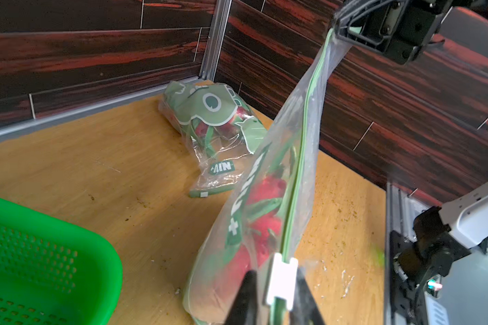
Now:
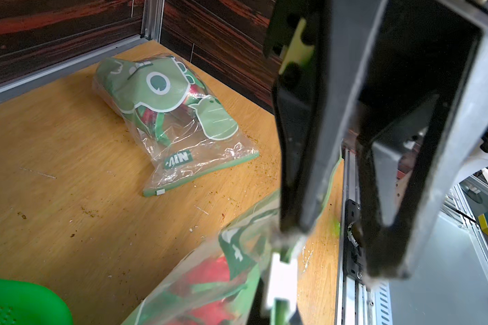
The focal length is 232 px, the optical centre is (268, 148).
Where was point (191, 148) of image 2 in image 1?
[234, 159]
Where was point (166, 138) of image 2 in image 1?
[212, 150]
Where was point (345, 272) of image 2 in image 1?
[393, 307]
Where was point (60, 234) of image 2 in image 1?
[117, 216]
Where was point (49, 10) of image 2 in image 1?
[137, 49]
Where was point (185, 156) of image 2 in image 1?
[228, 165]
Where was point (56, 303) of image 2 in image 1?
[111, 253]
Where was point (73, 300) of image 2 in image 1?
hidden
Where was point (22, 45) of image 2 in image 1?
[114, 74]
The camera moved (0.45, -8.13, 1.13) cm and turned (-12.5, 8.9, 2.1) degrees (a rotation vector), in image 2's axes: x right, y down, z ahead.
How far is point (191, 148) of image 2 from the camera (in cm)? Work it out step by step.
In image 1: (234, 159)
Lens distortion: small
With the camera's turn undone = (234, 159) rotated by (12.5, -8.9, -2.1) degrees = (195, 109)
Disparity in y = 109 - 148 = -39 px
Pixels from centre = 109 - 148 = -39 px
Depth = (focal length * move down - pixels from centre * move ahead) / disparity = (232 * (-8.13) - (-39) * 1.13) / (-39) = (-1886.16 - (-44.07)) / (-39) = -1842.09 / (-39) = 47.2 cm
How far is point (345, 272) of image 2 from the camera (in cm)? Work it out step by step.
In image 1: (393, 307)
Lens distortion: small, but non-square pixels can throw off triangulation
Depth ≈ 49.6 cm
